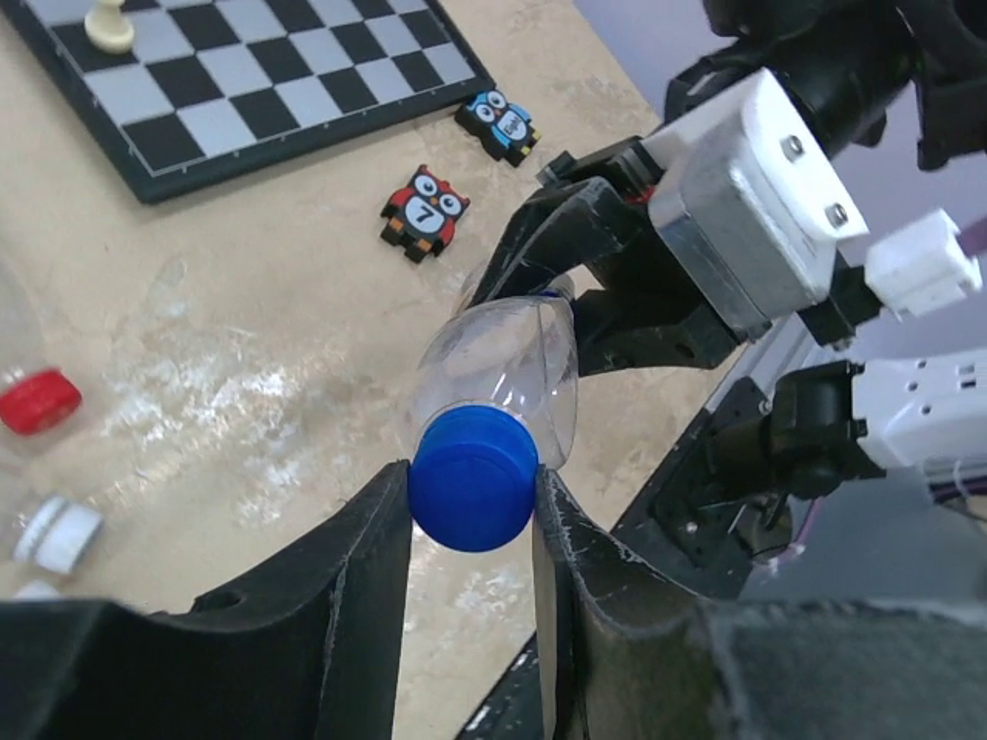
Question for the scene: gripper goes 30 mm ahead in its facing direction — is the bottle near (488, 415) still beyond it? No
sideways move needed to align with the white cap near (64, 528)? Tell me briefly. About 188 mm left.
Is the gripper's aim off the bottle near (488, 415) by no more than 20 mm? Yes
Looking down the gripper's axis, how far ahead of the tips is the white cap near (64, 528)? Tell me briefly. Approximately 47 mm.
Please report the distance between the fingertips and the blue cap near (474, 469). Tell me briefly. roughly 8 mm
